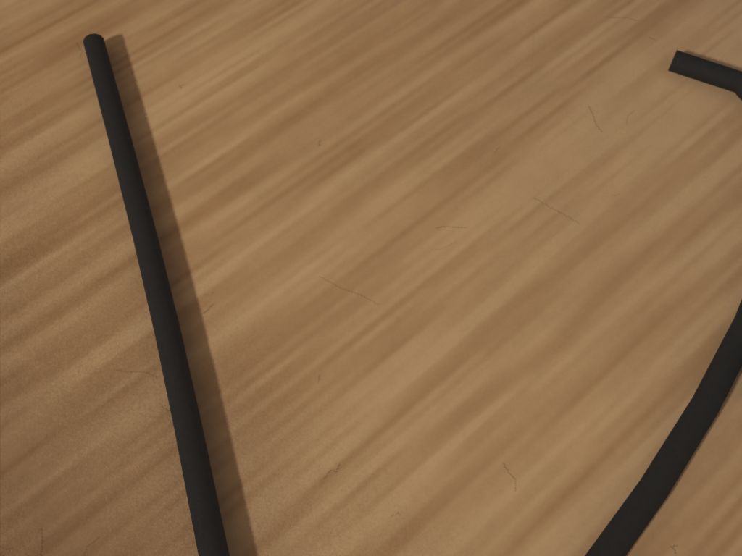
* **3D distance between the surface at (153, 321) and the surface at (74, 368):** 0.02 metres.
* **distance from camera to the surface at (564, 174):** 0.24 metres.
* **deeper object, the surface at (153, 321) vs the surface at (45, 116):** The surface at (45, 116).
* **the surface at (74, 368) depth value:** 0.21 metres.
